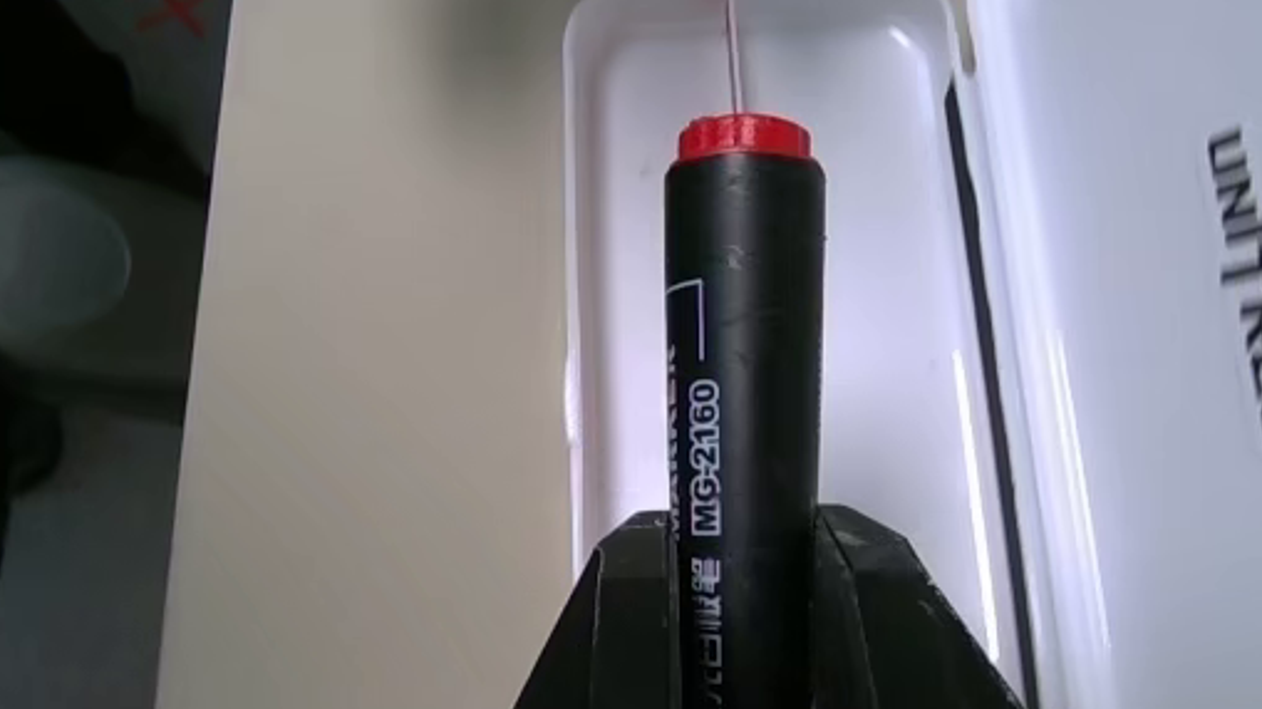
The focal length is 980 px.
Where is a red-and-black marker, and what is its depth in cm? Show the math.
Pixel: (747, 177)
Edges: (673, 530), (811, 530)
Apparent size = 811 − 673 = 138 px
Actual size ≈ 1.6 cm
Distance = focal length × actual size / apparent size = 980 × 1.6 / 138 = 11.4 cm
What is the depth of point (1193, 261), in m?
0.162
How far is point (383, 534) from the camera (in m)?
0.203
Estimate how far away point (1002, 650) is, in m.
0.187
